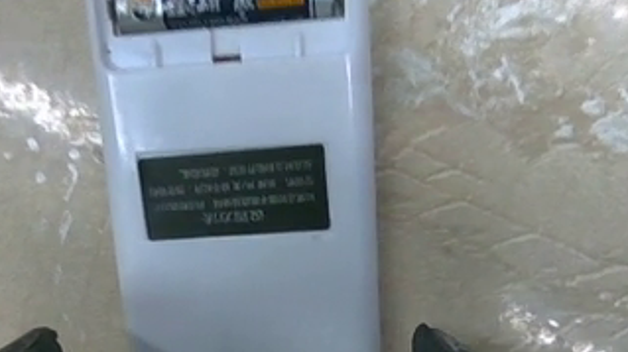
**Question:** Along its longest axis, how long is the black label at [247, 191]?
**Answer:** ~1.4 inches

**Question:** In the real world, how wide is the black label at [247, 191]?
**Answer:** ~0.6 inches

